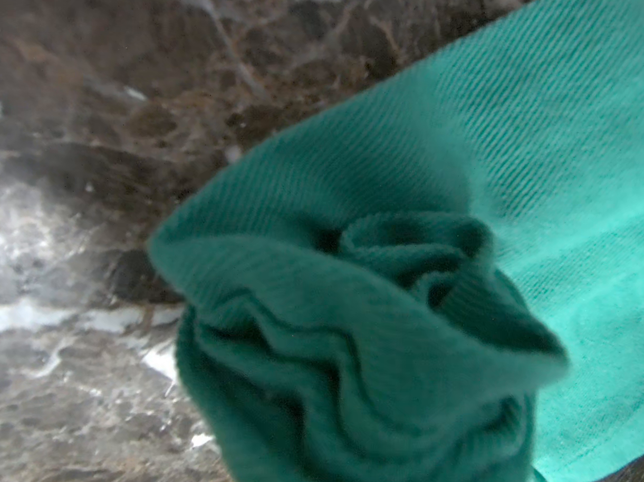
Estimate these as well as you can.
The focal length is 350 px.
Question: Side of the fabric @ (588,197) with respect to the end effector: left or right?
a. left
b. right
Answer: b

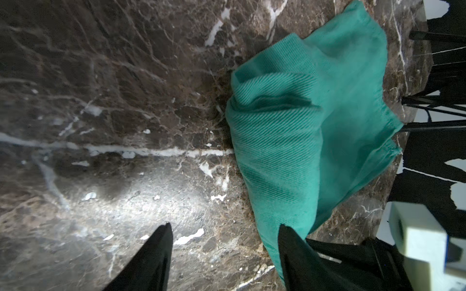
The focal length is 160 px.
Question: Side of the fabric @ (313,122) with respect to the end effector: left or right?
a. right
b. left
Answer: a

